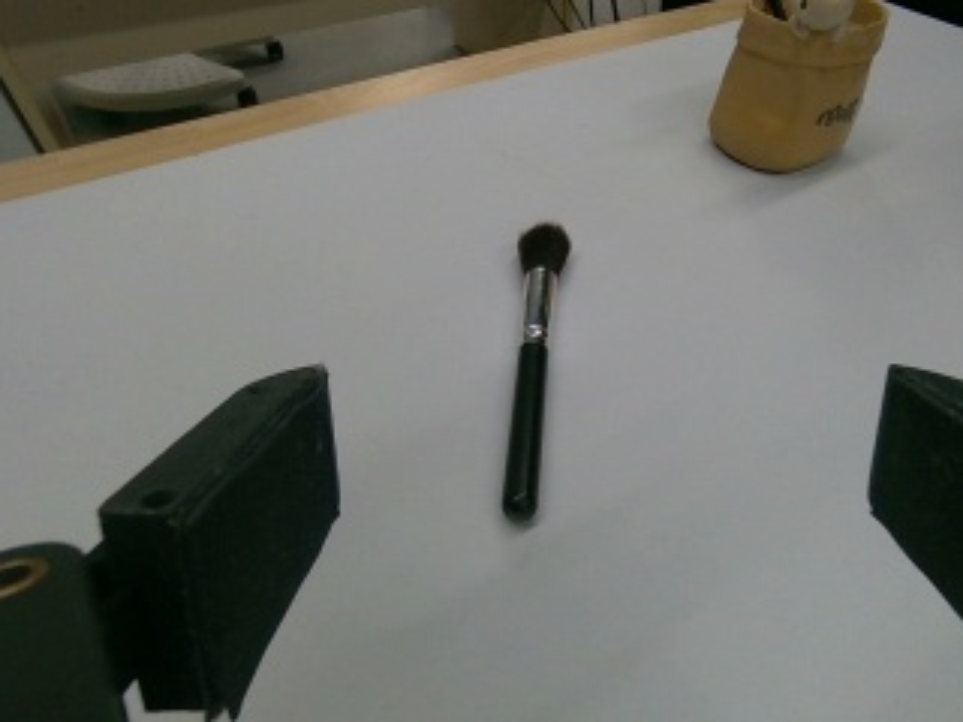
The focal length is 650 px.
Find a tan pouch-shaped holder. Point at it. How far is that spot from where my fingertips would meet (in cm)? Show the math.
Where the fingertips would meet: pixel (596, 397), depth ≈ 11.2 cm
Tan pouch-shaped holder: pixel (798, 79), depth ≈ 33.4 cm
Forward = object depth − fingertip depth = 33.4 − 11.2 = 22.2 cm
Right of the fingertips ≈ 12.6 cm
Down from the fingertips ≈ -15.1 cm
Straight-line distance = √(forward² + right² + down²) = √(22.2² + 12.6² + (-15.1)²) = 29.7 cm
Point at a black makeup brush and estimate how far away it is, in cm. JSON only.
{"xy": [531, 374], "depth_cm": 24.3}
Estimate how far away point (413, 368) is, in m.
0.26
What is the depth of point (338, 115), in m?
0.46
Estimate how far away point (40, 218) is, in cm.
32.9
